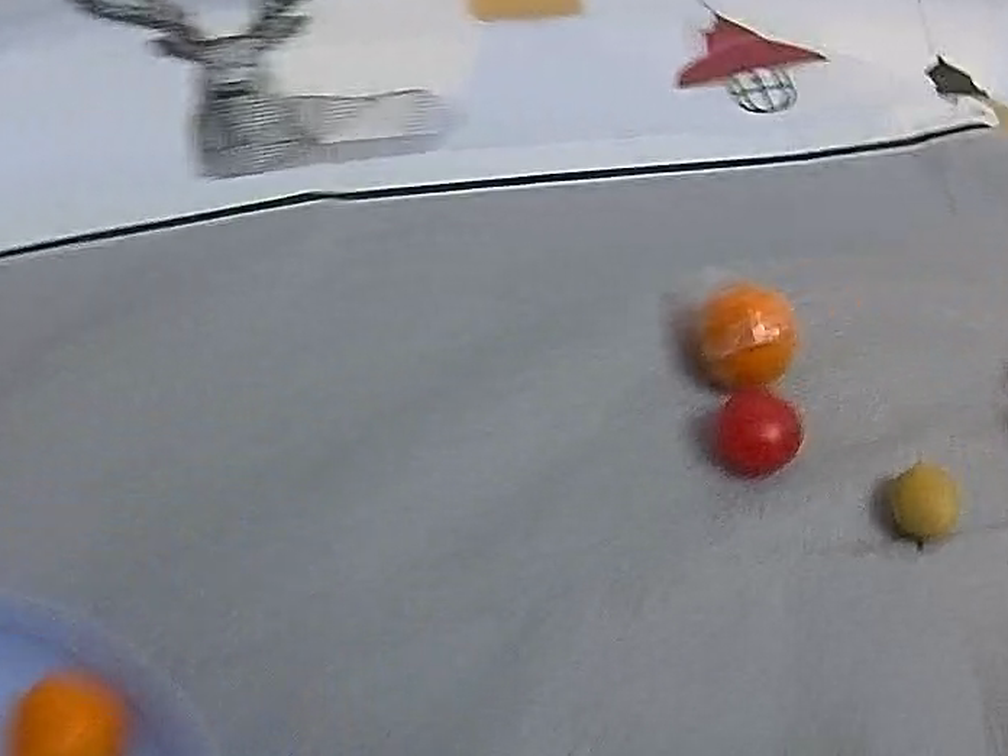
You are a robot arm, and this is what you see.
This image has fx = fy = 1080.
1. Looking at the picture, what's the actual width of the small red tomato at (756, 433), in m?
0.031 meters
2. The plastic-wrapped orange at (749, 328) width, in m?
0.037 meters
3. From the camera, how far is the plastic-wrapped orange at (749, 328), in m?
0.373 meters
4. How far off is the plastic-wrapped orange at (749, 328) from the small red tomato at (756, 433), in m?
0.041 meters
